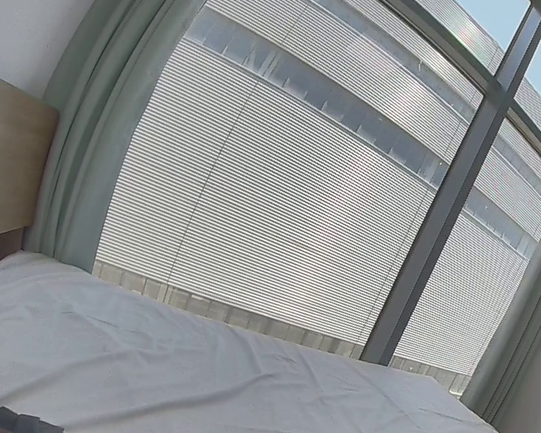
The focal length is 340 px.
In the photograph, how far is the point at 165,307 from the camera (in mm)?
1216

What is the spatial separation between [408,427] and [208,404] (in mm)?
639

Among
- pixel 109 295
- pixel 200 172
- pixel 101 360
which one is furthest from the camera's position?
pixel 200 172

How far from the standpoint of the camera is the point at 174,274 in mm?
1390

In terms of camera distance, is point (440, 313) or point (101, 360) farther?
point (440, 313)

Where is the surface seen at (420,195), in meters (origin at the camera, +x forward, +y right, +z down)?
(1.626, 0.748, -0.132)

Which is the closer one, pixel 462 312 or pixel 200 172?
pixel 200 172

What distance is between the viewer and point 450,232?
1.51 metres

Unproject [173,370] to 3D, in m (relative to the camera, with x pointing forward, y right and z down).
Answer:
(0.807, -0.260, 0.360)

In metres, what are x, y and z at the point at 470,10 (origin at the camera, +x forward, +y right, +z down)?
(1.595, 0.973, -1.236)

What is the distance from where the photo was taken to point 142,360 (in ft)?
2.62

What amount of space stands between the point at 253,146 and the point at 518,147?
4.973 feet

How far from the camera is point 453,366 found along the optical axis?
1.63 meters

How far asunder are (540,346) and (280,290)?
174.8 centimetres

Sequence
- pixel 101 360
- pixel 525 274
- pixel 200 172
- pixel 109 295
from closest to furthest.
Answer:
1. pixel 101 360
2. pixel 109 295
3. pixel 200 172
4. pixel 525 274

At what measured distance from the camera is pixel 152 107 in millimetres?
1361

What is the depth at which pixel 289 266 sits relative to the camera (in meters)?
1.49

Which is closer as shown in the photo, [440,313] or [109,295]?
[109,295]

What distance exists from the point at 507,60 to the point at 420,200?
105.3 cm

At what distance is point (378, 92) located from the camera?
154.3 centimetres

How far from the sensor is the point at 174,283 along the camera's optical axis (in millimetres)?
1391

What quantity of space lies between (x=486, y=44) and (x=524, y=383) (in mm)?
2185

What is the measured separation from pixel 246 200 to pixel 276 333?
59.3cm
